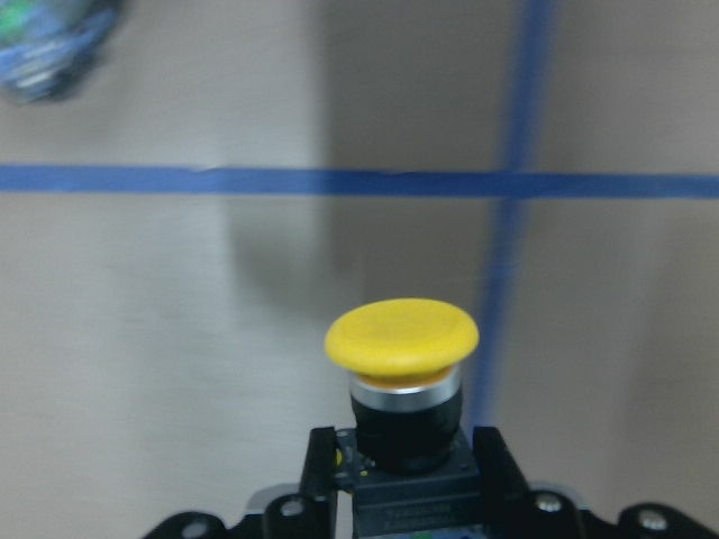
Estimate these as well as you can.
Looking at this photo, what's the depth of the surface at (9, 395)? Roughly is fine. 22 centimetres
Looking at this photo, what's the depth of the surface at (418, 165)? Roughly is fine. 21 centimetres
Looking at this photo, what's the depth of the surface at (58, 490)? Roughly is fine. 24 centimetres
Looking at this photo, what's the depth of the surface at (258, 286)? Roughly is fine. 22 centimetres
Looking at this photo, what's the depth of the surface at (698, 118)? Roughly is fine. 22 centimetres
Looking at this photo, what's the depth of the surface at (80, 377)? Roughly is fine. 22 centimetres
